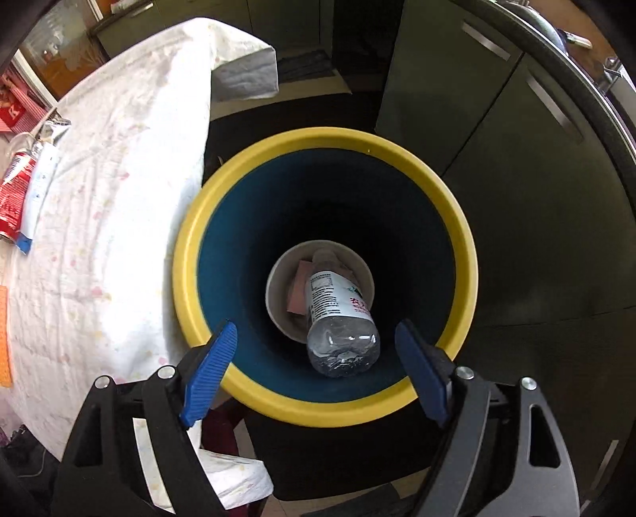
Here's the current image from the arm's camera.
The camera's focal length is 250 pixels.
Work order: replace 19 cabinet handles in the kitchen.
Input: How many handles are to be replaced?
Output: 19 cabinet handles
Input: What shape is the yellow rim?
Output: The yellow rim is round.
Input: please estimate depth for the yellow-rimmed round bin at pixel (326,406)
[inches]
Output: 5.7
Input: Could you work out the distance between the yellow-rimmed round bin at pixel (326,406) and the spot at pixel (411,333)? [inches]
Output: 3.5
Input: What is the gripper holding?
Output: Nothing
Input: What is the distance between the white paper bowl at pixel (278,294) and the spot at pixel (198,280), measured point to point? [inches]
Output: 5.3
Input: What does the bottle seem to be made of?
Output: The bottle seems to be made of clear plastic.
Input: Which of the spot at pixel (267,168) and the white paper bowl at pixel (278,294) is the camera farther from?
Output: white paper bowl at pixel (278,294)
